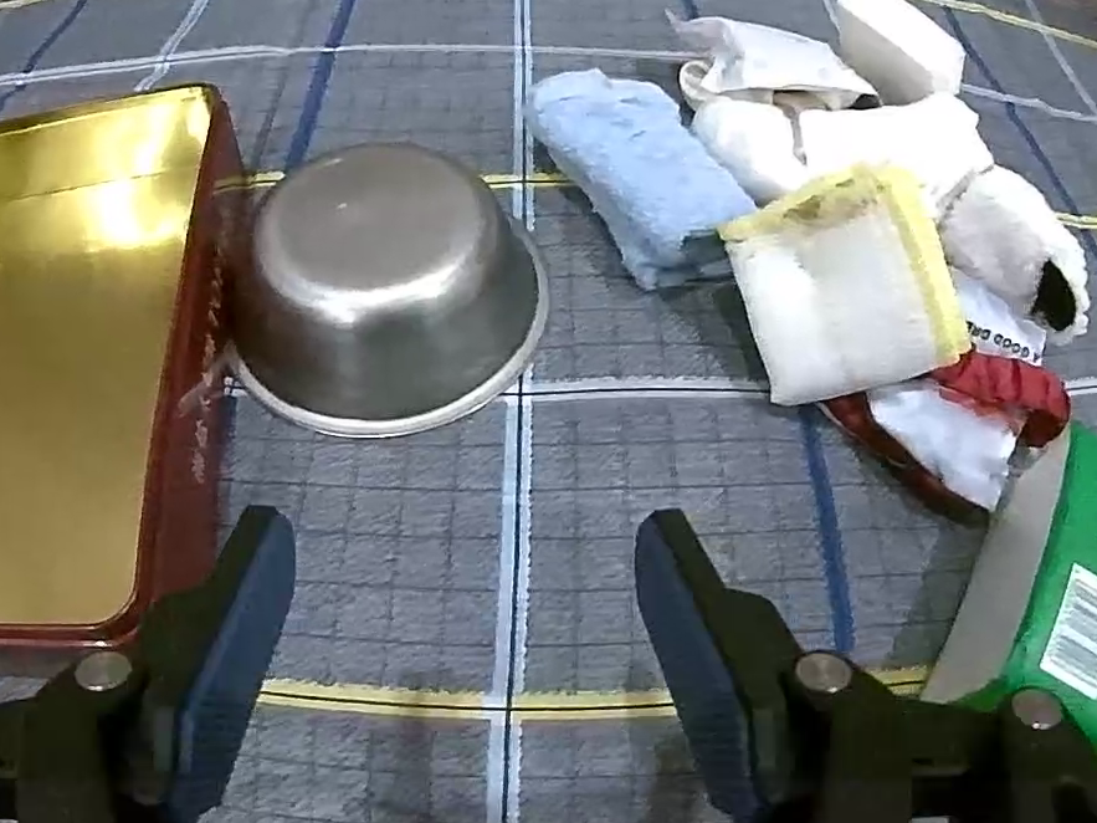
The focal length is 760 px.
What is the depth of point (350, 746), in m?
0.188
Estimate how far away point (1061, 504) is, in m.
0.161
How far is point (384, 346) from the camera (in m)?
0.246
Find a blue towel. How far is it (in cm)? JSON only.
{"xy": [657, 190], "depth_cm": 27.5}
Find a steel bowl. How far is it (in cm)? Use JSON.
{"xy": [388, 296], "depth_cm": 24.3}
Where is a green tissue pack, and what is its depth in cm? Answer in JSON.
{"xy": [1065, 611], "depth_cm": 13.9}
